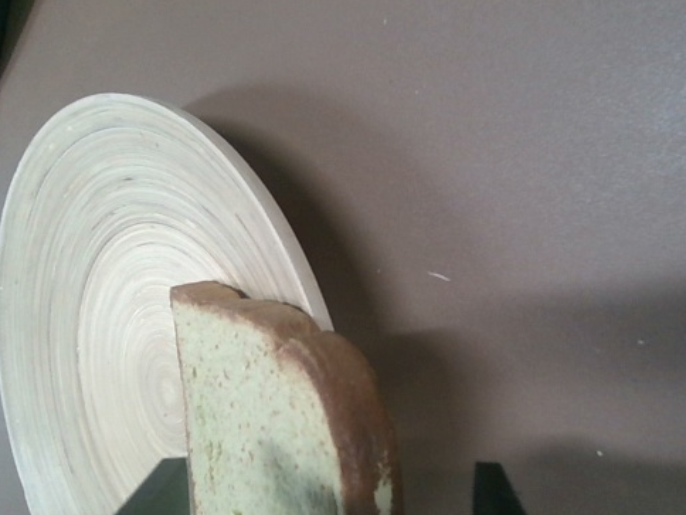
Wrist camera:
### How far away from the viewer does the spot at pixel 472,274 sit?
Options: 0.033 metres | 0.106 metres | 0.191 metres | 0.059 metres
0.191 metres

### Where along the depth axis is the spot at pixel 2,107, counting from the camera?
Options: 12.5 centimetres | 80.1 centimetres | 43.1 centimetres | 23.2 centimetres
43.1 centimetres

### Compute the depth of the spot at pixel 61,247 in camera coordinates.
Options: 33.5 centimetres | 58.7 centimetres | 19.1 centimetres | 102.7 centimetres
33.5 centimetres

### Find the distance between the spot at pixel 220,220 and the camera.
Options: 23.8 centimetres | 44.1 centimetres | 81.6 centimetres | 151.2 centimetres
23.8 centimetres

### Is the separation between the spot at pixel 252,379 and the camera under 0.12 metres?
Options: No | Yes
No

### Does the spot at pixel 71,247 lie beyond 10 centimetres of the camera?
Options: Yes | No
Yes

